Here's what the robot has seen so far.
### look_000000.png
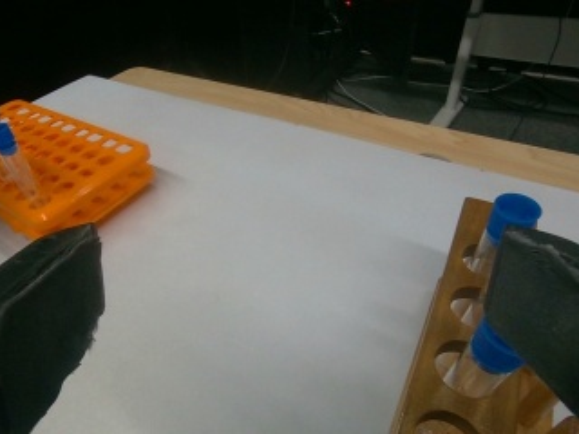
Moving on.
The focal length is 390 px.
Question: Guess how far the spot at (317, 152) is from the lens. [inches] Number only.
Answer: 16.5

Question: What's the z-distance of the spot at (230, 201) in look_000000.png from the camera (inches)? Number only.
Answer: 14.3

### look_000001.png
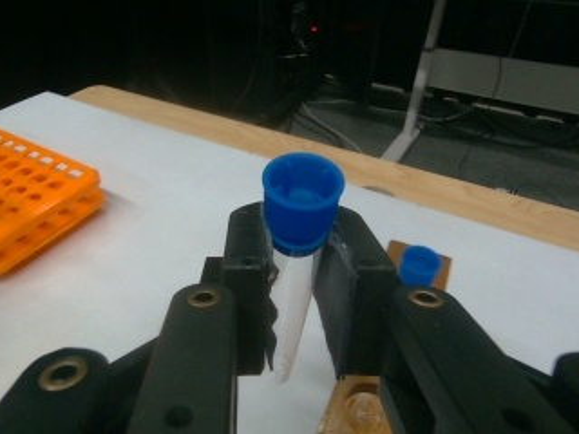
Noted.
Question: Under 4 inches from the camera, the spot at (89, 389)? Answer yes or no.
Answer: yes

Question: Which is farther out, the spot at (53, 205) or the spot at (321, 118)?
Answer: spot at (321, 118)

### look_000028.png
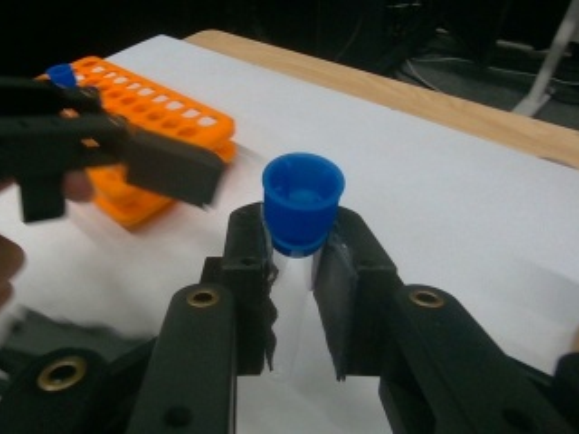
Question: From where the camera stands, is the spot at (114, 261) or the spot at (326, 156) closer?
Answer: spot at (114, 261)

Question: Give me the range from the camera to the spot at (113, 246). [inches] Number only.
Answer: 11.4

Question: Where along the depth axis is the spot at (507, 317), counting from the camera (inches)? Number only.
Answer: 9.8

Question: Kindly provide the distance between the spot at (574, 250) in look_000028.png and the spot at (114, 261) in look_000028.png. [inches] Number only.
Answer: 12.7

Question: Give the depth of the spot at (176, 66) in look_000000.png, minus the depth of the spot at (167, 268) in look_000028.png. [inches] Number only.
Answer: 52.2

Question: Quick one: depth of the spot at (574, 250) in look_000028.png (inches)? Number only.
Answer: 11.2

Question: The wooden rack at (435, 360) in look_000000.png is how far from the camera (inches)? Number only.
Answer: 6.1

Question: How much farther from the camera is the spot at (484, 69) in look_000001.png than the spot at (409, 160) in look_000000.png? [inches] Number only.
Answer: 42.7

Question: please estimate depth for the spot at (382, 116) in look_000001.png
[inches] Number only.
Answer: 76.1

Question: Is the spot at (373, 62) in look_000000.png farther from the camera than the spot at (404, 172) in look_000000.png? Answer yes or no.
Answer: yes

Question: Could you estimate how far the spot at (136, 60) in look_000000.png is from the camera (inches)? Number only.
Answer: 57.3

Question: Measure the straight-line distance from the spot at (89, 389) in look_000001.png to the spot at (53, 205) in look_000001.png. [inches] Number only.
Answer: 12.5

